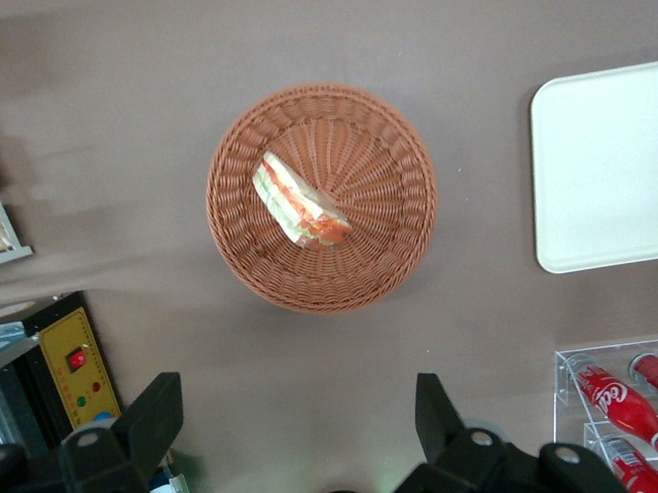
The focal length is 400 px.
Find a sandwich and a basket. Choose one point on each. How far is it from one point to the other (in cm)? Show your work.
Sandwich: at (301, 200), depth ≈ 44.8 cm
Basket: at (386, 262), depth ≈ 54.9 cm
Offset in the image plane ≈ 13.0 cm
Depth offset = 54.9 - 44.8 = 10.1 cm
Distance = √(offset in the image plane² + depth offset²) = √(13.0² + 10.1²) = 16.5 cm
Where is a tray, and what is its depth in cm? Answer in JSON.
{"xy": [601, 165], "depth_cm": 54.1}
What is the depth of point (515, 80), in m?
0.52
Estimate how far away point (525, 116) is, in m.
0.53
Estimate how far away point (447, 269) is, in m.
0.58
